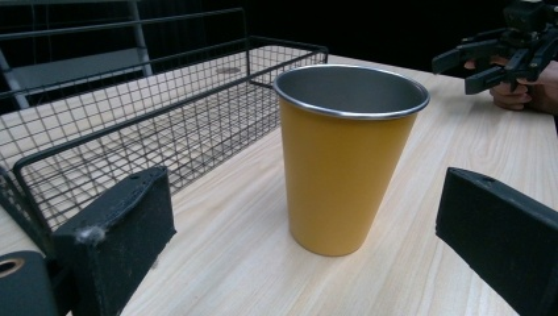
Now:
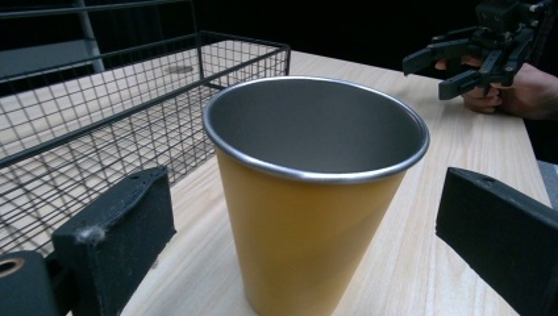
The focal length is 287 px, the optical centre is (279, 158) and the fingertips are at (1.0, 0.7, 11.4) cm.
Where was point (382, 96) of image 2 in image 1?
[399, 77]
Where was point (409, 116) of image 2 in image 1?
[417, 88]
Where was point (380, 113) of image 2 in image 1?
[398, 89]
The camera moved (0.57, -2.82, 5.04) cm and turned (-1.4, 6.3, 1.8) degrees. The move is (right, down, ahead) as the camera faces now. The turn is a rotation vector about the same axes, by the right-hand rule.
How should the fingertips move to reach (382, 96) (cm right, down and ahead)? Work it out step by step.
In image 1: (399, 77)
Lens distortion: small
Corrected for the turn = (399, 77) rotated by (1.4, -6.3, -1.8) degrees = (362, 69)
Disparity in y = 69 - 96 = -27 px
Pixels from centre = 69 - 158 = -89 px
Depth = (focal length * move down - pixels from centre * move ahead) / disparity = (287 * (-2.82) - (-89) * 5.04) / (-27) = (-809.34 - (-448.56)) / (-27) = -360.78 / (-27) = 13.4 cm
Right of the camera = (x - centre x) * depth / focal length = (382 - 279) * 13.4 / 287 = 4.8 cm
Down from the camera = (y - centre y) * depth / focal length = (96 - 158) * 13.4 / 287 = -2.9 cm
From the fingertips = (right, down, depth) - fingertips = (4.8, -2.9, 13.4) - (1.0, 0.7, 11.4) = (3.8, -3.6, 2.0) cm
Is that point where the fingertips would close? no
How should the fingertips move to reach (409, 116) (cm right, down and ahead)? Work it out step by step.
In image 1: (417, 88)
Lens distortion: small
Corrected for the turn = (417, 88) rotated by (1.4, -6.3, -1.8) degrees = (378, 80)
Disparity in y = 80 - 116 = -36 px
Pixels from centre = 80 - 158 = -78 px
Depth = (focal length * move down - pixels from centre * move ahead) / disparity = (287 * (-2.82) - (-78) * 5.04) / (-36) = (-809.34 - (-393.12)) / (-36) = -416.22 / (-36) = 11.6 cm
Right of the camera = (x - centre x) * depth / focal length = (409 - 279) * 11.6 / 287 = 5.3 cm
Down from the camera = (y - centre y) * depth / focal length = (116 - 158) * 11.6 / 287 = -1.7 cm
From the fingertips = (right, down, depth) - fingertips = (5.3, -1.7, 11.6) - (1.0, 0.7, 11.4) = (4.3, -2.4, 0.2) cm
Is that point where the fingertips would close? no
